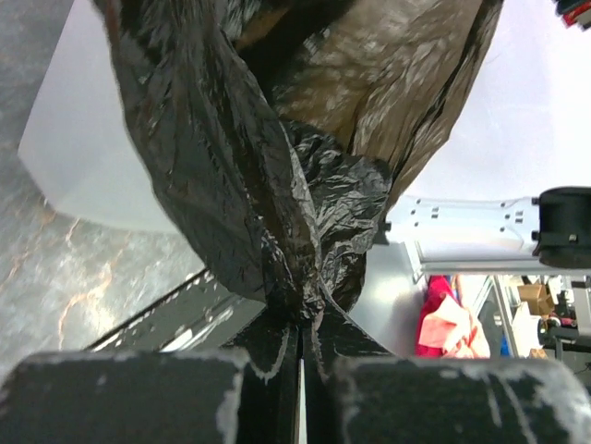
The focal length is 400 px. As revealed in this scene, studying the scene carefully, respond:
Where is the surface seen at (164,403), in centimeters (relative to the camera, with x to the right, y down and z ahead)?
(-1.0, 1.4, 3.1)

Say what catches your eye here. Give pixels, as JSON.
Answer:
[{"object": "pinched film", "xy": [279, 268]}]

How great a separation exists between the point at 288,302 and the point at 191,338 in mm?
434

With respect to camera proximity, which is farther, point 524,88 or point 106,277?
point 524,88

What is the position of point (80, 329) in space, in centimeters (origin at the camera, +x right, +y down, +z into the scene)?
(-22.1, 11.1, 41.4)

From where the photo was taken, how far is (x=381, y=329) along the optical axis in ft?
2.620

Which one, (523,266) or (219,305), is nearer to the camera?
(219,305)

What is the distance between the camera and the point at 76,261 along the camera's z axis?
41.6cm

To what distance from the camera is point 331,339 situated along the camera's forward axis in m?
0.080

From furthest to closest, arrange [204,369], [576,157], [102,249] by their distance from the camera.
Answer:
[576,157] > [102,249] > [204,369]

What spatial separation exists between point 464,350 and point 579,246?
0.497m

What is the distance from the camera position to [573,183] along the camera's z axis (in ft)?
2.213

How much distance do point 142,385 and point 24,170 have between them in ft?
1.445

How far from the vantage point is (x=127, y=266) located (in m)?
0.454

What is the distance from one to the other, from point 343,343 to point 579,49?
73.0 centimetres

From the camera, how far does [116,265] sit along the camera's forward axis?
44.6cm

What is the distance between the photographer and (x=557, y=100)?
0.641 metres

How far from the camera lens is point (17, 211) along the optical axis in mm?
383
